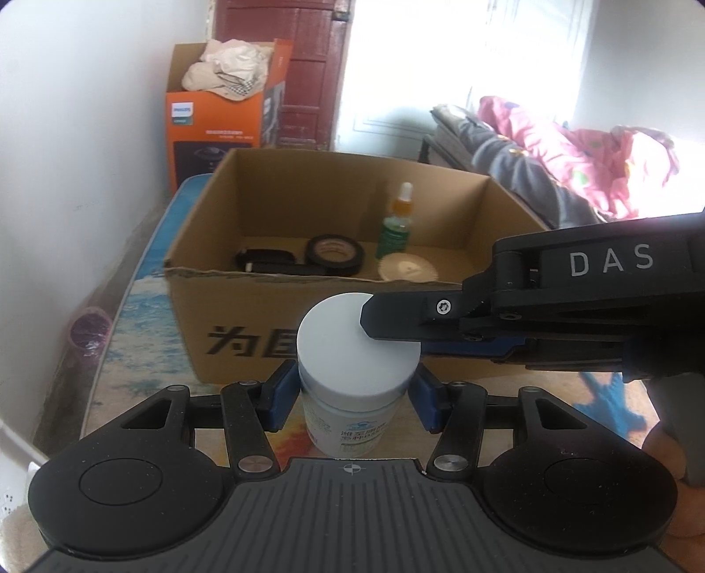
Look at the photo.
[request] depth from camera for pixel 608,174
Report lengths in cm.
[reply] 62.7 cm.
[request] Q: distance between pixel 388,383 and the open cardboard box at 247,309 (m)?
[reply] 0.096 m.
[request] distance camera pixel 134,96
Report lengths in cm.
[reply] 84.2 cm.
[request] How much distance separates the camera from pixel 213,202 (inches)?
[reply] 9.1 in.
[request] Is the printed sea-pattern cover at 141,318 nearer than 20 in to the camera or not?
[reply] Yes.
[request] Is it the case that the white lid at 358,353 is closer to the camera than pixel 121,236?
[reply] Yes.
